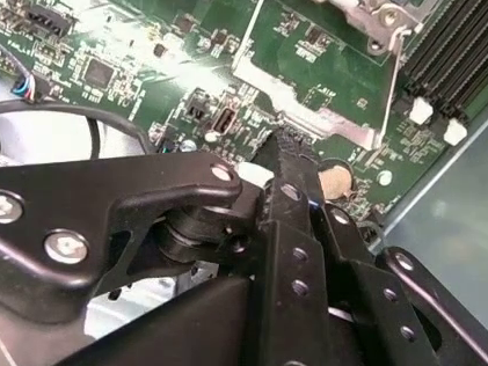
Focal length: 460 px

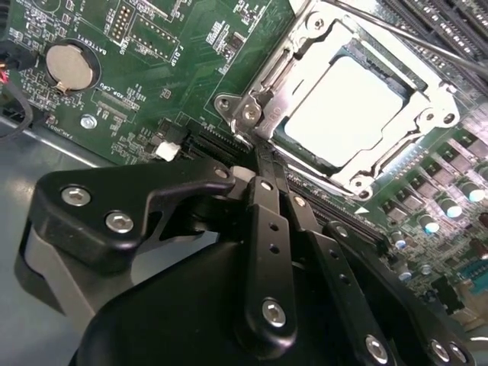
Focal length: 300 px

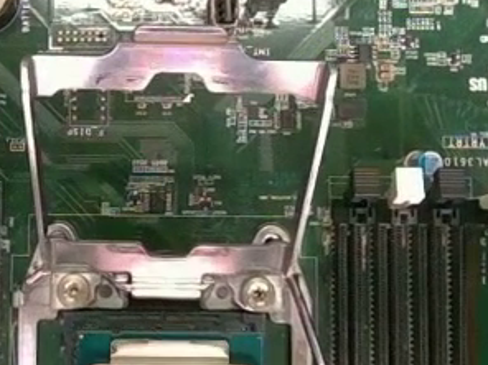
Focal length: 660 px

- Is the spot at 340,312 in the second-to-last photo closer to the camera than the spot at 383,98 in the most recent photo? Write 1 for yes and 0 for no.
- 1
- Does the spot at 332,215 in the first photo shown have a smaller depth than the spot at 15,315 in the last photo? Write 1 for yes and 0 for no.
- 1
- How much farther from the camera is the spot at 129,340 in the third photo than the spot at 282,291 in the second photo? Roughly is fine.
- 9 centimeters.
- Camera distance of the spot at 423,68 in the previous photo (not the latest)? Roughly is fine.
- 13 centimeters.
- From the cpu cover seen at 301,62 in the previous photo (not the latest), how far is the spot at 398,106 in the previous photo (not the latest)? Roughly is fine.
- 5 centimeters.
